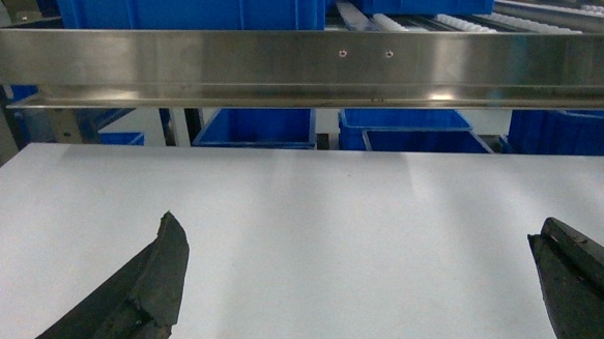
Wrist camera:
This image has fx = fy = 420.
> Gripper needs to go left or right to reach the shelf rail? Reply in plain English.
Left for the shelf rail.
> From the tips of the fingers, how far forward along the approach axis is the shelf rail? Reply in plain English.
42 centimetres along the approach axis.
